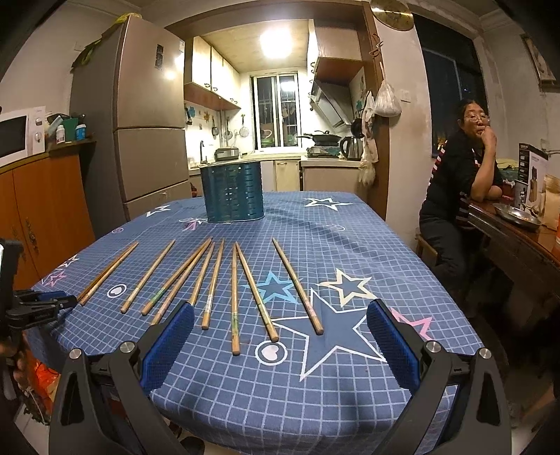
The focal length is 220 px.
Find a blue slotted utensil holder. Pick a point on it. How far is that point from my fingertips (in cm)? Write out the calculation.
Where the fingertips would meet: at (280, 298), depth: about 12.9 cm
Blue slotted utensil holder: at (233, 191), depth: about 48.4 cm
Ahead = object depth - fingertip depth = 48.4 - 12.9 = 35.5 cm
Right of the fingertips: about -10.7 cm
Down from the fingertips: about -14.6 cm
Total distance = sqrt(ahead^2 + right^2 + down^2) = sqrt(35.5^2 + (-10.7)^2 + (-14.6)^2) = 39.8 cm
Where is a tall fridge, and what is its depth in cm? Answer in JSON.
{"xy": [147, 116], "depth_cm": 81.4}
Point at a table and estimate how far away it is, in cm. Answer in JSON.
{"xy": [350, 392], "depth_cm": 12.3}
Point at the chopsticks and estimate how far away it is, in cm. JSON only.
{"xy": [214, 279], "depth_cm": 27.6}
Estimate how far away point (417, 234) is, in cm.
104.3
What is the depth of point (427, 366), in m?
0.053
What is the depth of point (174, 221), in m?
0.552
